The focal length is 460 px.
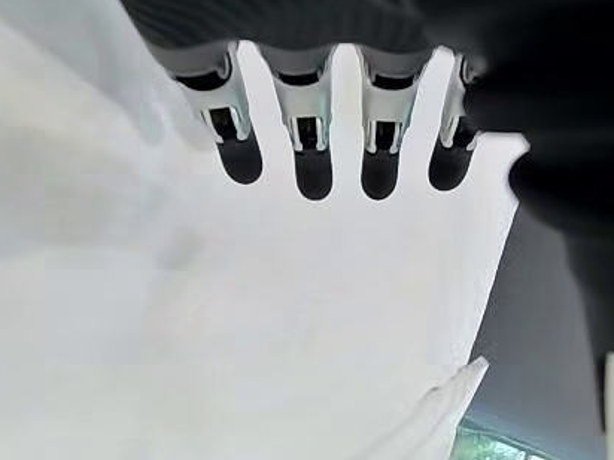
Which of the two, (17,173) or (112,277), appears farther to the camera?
(112,277)

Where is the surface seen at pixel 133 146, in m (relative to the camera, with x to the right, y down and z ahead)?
(-0.075, -0.035, 0.213)

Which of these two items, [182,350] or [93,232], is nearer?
[93,232]

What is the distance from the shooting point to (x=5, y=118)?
0.173 metres

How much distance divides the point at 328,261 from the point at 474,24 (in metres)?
0.327

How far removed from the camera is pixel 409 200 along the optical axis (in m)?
0.453

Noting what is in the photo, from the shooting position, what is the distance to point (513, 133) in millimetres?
63

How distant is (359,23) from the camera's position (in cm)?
7.8

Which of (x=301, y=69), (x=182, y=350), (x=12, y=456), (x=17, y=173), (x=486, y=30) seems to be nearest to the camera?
(x=486, y=30)

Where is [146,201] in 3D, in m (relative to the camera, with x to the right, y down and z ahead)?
(-0.075, -0.013, 0.228)

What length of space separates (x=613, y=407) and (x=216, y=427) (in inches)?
12.26

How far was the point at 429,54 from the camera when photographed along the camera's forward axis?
3.99 inches

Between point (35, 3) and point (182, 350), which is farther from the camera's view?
point (182, 350)

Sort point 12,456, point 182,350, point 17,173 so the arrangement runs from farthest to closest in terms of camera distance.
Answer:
point 182,350, point 12,456, point 17,173

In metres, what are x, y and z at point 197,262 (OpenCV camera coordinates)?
(-0.061, 0.019, 0.267)

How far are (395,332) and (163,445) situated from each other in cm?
32.7

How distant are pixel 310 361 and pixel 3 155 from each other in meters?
0.298

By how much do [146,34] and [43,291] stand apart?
147 millimetres

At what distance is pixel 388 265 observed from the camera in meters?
0.473

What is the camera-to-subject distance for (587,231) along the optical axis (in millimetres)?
59

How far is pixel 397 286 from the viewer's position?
51.1cm

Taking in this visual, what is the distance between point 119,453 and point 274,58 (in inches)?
9.74

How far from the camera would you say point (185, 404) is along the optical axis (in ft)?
0.978
